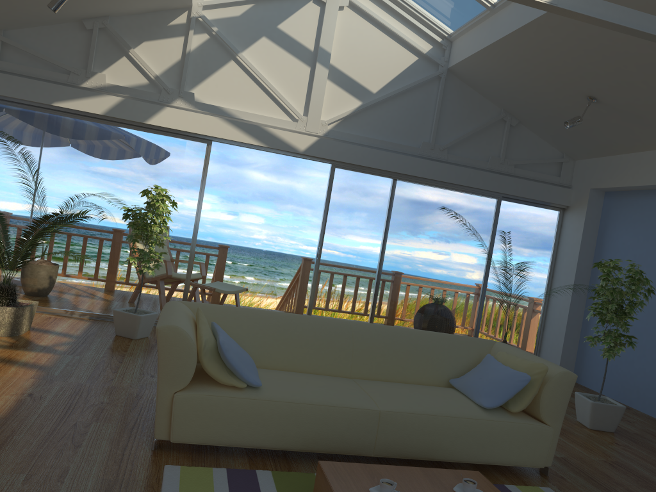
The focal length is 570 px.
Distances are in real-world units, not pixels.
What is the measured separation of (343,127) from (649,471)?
4.16 m

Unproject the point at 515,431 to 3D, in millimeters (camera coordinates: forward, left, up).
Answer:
(3242, -1069, -1058)

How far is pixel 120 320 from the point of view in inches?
201

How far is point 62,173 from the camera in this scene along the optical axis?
5.57 meters

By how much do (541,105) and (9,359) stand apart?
5.40m

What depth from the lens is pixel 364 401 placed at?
123 inches

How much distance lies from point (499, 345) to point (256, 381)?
189 cm

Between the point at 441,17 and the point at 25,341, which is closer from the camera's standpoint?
the point at 25,341

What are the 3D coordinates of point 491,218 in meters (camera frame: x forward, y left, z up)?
(6.59, -1.90, 0.32)

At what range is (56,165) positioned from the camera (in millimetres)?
5549

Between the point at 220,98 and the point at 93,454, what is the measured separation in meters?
4.01

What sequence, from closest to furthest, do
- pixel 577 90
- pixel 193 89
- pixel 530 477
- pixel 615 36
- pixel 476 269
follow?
pixel 530 477 → pixel 615 36 → pixel 577 90 → pixel 193 89 → pixel 476 269

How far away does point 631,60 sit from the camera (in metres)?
4.54

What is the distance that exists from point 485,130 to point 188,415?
499 cm

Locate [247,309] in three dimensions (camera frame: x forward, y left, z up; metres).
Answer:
(3.69, 0.52, -0.41)

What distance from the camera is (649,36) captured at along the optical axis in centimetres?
233

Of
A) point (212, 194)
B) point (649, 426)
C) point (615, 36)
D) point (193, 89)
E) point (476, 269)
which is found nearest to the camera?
point (615, 36)

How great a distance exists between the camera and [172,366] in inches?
111

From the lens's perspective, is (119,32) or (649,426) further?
(119,32)

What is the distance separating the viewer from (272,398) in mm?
2931

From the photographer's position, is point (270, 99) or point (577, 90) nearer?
point (577, 90)

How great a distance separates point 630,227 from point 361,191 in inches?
113

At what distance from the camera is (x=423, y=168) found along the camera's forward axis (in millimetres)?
6285
